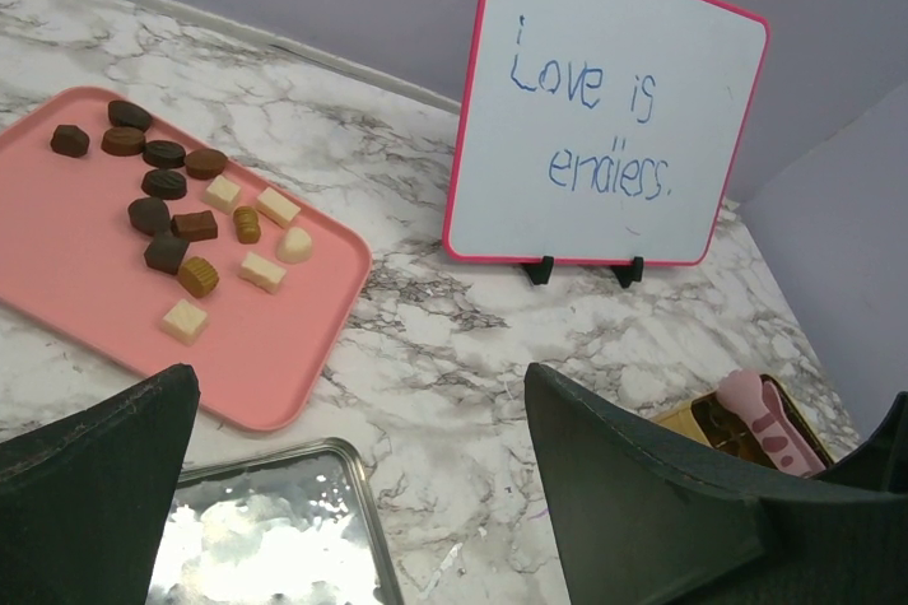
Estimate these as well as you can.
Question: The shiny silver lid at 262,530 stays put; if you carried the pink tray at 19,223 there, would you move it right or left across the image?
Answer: Right

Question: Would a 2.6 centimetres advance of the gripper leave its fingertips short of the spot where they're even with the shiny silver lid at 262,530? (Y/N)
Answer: Y

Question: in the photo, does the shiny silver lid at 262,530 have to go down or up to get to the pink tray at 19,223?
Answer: Up

